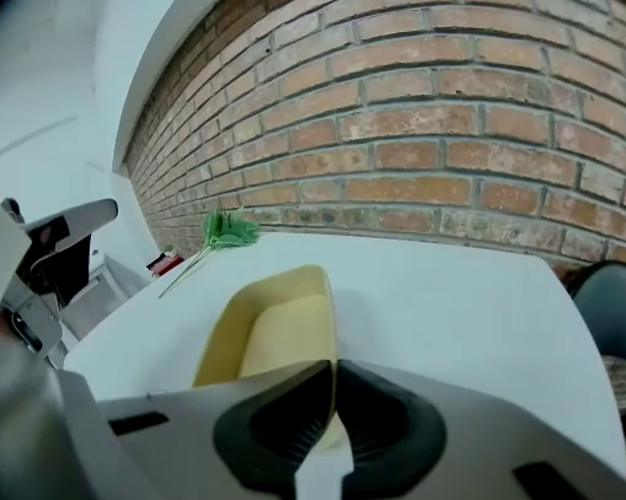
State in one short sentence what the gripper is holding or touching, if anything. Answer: The gripper doesn't appear to be holding anything.
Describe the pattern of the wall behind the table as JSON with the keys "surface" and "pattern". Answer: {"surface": "wall", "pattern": "rows of reddish-brown bricks with grey mortar lines"}
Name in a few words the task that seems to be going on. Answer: Possibly putting the leafy sprig in the tray
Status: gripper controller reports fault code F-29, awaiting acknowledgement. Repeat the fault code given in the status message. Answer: F-29
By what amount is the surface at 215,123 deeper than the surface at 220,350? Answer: Roughly 31.8 centimeters
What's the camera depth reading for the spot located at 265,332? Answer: Roughly 17.9 centimeters
